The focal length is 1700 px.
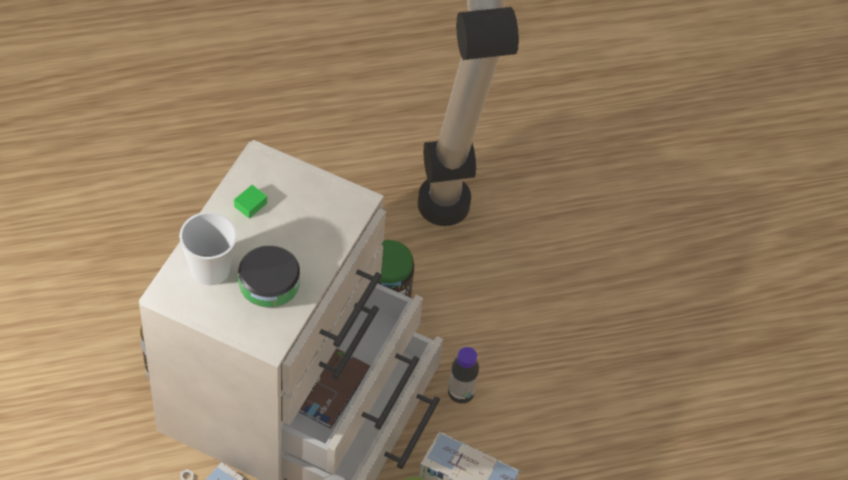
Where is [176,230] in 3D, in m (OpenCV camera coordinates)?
(-0.414, -0.016, 2.840)

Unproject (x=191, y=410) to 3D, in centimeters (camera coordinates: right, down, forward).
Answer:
(-34.4, 25.2, 251.2)

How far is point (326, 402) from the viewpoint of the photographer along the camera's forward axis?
8.358ft

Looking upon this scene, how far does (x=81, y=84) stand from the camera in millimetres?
3002

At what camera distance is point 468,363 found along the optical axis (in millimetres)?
2599

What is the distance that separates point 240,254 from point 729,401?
2.812 ft

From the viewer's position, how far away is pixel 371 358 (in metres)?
2.608

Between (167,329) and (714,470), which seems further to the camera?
(714,470)

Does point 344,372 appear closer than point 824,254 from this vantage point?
Yes

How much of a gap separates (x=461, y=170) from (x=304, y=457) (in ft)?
1.852

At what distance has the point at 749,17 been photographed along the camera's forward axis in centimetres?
319.6

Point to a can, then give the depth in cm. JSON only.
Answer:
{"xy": [269, 276], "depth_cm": 232.1}

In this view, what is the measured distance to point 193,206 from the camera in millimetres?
2870

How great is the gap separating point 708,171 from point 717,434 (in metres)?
0.521

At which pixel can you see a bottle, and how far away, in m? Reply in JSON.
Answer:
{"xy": [464, 376], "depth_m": 2.622}

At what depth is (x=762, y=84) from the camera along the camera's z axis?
3.105 metres

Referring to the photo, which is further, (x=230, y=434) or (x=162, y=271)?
(x=230, y=434)

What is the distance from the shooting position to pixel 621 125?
9.939 feet

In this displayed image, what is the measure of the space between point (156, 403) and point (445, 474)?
17.58 inches
